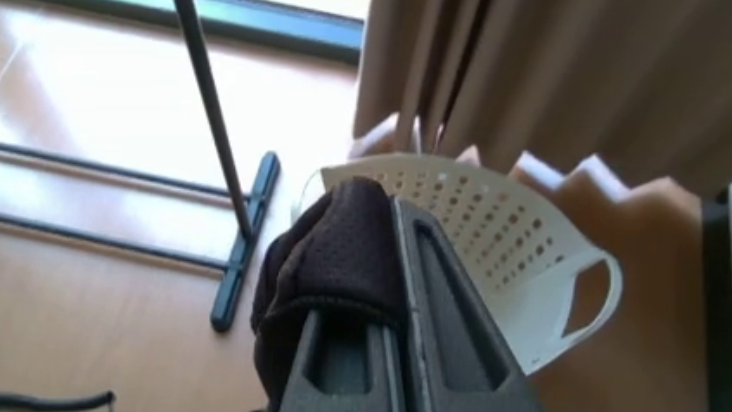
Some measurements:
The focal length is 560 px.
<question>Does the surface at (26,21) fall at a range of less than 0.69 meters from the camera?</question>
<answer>no</answer>
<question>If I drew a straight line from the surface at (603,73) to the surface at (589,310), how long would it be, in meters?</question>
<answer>0.45 meters</answer>
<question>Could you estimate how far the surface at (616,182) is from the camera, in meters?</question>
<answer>1.29 meters</answer>
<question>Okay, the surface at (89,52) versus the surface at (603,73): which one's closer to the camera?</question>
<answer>the surface at (603,73)</answer>
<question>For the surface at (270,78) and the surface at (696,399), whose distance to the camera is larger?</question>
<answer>the surface at (270,78)</answer>
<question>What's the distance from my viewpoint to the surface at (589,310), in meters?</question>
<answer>1.12 meters</answer>
